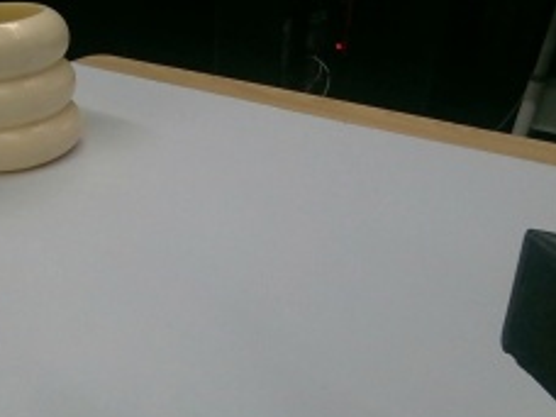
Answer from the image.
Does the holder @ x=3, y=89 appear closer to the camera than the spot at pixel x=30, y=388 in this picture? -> Nope.
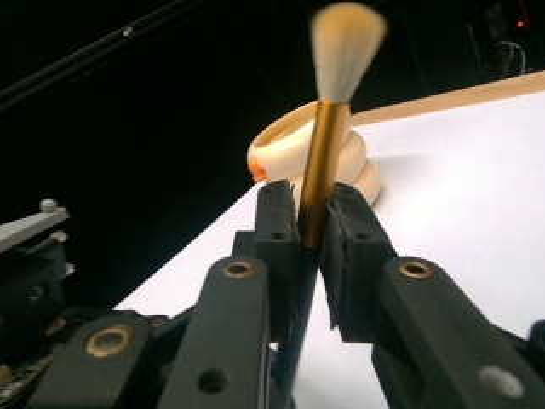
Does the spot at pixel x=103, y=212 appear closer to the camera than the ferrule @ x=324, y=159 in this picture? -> Nope.
